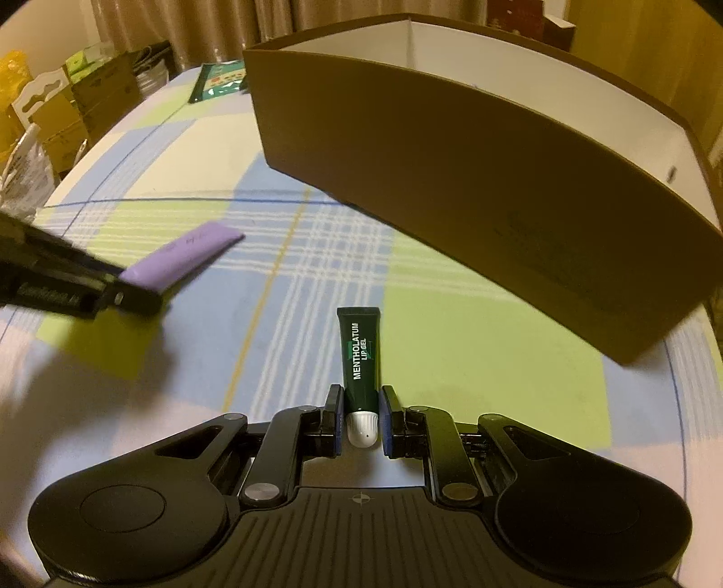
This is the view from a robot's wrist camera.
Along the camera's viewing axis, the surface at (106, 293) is 134 mm out.
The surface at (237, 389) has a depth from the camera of 172 mm.
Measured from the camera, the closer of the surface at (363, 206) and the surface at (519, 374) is the surface at (519, 374).
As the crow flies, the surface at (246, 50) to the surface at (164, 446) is 256 mm.
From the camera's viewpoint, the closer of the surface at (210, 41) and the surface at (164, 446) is the surface at (164, 446).
